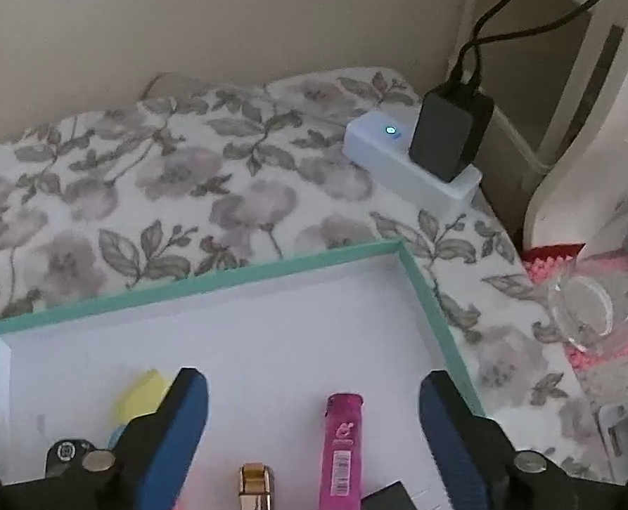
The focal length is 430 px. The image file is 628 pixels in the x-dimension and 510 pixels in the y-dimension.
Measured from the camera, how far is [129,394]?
226 millimetres

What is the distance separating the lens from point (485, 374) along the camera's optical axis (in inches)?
10.18

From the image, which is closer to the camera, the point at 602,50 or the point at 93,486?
the point at 93,486

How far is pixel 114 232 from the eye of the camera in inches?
12.23

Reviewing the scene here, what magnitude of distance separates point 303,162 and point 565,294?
24.2 cm

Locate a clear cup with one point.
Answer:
[594,305]

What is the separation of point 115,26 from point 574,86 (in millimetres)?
448

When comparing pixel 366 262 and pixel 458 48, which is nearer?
pixel 366 262

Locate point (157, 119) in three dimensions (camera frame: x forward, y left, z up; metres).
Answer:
(0.399, 0.156, 0.137)

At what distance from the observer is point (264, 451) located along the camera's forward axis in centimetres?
22.5

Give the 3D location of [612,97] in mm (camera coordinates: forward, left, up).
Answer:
(215, -191, 102)

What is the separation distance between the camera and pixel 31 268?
0.949 ft

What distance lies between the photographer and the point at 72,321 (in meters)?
0.250

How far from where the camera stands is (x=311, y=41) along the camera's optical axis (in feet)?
1.486

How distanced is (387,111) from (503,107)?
0.435 ft

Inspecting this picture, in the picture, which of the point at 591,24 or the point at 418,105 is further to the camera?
the point at 418,105

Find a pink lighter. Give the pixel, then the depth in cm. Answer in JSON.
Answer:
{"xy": [341, 460], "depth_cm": 19.7}

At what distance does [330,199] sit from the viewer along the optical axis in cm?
34.1

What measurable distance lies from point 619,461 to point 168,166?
0.425 m
